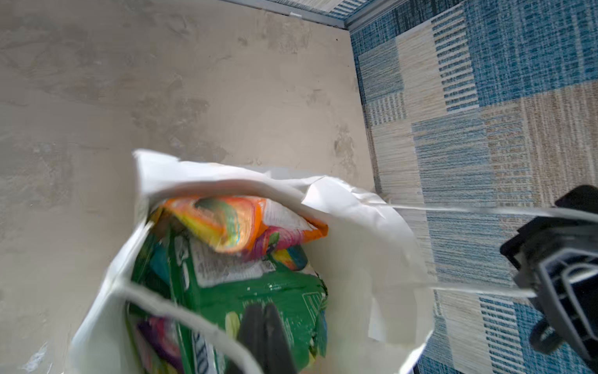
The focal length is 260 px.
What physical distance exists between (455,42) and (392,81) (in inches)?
6.03

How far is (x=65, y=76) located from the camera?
293 millimetres

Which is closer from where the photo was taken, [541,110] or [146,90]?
[146,90]

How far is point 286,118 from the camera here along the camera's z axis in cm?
55.7

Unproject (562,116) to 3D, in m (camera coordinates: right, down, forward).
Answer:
(0.467, -0.122, 0.544)

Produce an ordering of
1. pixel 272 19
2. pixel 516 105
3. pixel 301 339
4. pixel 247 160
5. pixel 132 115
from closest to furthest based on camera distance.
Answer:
pixel 301 339 < pixel 132 115 < pixel 247 160 < pixel 272 19 < pixel 516 105

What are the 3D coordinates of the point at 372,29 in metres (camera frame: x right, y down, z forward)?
(0.199, -0.411, 0.744)

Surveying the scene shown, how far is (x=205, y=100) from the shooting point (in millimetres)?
428

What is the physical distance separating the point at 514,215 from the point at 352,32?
1.860ft

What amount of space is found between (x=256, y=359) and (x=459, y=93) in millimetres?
721

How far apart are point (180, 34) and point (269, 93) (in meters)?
0.193

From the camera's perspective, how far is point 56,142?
28.6cm

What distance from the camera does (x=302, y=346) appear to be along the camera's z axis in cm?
18.6

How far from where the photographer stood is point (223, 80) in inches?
17.90

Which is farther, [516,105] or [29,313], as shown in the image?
[516,105]

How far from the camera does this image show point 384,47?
73.4 centimetres

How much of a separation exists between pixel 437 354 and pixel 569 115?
2.044ft

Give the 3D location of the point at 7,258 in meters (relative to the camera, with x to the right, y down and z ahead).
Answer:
(-0.328, 0.076, 0.255)

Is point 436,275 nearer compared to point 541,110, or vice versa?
point 541,110

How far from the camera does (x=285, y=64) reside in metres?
0.563

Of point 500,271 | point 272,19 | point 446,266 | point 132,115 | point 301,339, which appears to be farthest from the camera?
point 446,266

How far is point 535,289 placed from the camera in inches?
6.12

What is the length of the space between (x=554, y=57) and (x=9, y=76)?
84.5 cm
